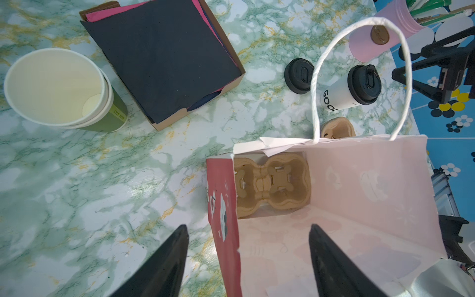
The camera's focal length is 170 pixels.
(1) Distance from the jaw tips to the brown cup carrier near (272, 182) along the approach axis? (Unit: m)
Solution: 0.217 metres
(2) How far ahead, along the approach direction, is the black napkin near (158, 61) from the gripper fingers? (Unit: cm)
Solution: 27.5 centimetres
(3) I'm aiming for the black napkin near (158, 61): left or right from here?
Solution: left
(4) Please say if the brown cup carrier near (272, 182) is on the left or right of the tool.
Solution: right
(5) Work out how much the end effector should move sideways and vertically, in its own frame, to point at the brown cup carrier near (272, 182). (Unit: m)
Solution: right by 0.059 metres and down by 0.149 metres
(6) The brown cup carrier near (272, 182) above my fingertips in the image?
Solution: yes
